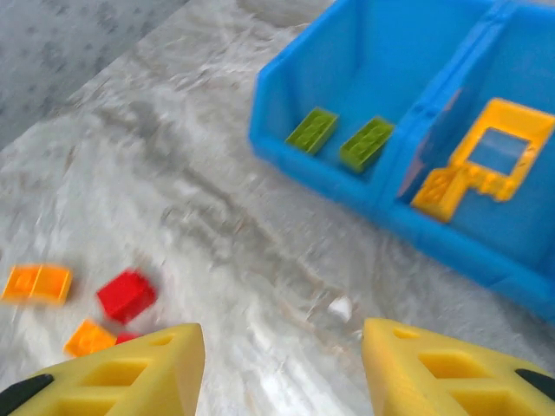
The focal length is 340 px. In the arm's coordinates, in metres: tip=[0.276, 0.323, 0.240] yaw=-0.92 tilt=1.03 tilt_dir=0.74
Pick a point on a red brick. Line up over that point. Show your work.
Red brick: at (127, 295)
Going straight down, the gripper lands at: (322, 396)
Error right in the image ~ -0.171 m
Error up in the image ~ 0.085 m
Image right, in the arm's axes = (cos(yaw), sin(yaw)) = (cos(-0.92), sin(-0.92)) = (0.606, -0.796)
Image up, in the arm's axes = (-sin(yaw), cos(yaw)) = (0.796, 0.606)
Move = error right * image right + error up * image up = -0.171 * (0.606, -0.796) + 0.085 * (0.796, 0.606) = (-0.036, 0.188) m
Goal = tip + move = (0.276, 0.323) + (-0.036, 0.188) = (0.240, 0.511) m
Length of the move = sqrt((-0.036)**2 + 0.188**2) = 0.191 m
Lined up to begin with (within 0.02 m)? 0.191 >= 0.02, so no
